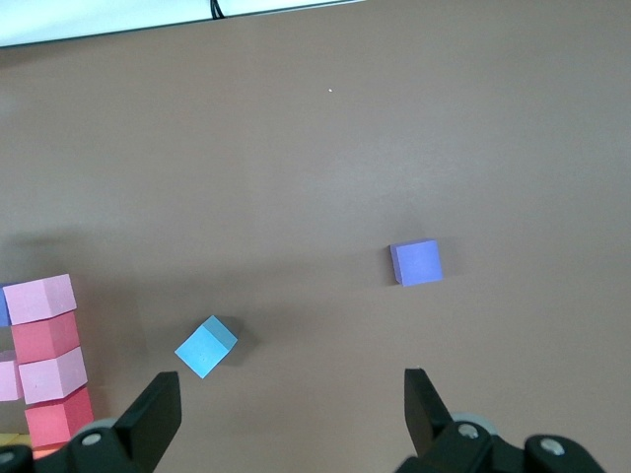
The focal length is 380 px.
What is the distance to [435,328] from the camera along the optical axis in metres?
0.620

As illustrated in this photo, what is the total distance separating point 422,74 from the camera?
59.9cm

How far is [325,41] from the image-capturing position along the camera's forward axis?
1.968 ft

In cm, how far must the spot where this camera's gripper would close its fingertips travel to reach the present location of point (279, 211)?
46.7

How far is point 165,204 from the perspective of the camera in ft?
2.033

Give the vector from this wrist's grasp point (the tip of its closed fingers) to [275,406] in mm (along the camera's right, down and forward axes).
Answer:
(-60, 221, 470)

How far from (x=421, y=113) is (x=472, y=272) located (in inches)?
10.51

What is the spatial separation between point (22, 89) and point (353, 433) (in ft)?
2.575

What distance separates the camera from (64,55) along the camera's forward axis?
61.2 centimetres

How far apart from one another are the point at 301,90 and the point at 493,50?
308mm

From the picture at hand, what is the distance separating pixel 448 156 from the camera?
1.985 feet

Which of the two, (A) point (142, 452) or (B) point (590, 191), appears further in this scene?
(B) point (590, 191)

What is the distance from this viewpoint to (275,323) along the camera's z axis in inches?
24.64

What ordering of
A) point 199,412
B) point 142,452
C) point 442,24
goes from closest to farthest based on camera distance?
point 142,452 → point 442,24 → point 199,412

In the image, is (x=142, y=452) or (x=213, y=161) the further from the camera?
(x=213, y=161)

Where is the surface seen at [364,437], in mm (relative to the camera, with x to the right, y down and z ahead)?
(77, 332, 633)

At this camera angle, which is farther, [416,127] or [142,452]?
[416,127]

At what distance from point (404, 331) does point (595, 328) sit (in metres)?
0.309

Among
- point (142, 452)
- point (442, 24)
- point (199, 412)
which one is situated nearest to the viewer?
point (142, 452)

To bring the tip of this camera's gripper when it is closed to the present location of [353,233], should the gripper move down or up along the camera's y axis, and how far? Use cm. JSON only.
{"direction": "up", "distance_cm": 6.8}

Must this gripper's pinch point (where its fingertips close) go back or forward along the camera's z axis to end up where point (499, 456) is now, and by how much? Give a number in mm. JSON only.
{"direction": "back", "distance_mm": 65}

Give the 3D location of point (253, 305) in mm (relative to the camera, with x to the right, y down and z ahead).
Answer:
(-105, 111, 625)

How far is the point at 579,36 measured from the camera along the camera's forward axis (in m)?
0.590

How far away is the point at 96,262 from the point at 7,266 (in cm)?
15.2

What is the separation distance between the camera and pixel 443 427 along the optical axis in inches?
4.42

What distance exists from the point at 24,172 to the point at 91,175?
0.113 meters

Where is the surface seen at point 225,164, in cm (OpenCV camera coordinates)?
(-14.9, -11.9, 61.4)
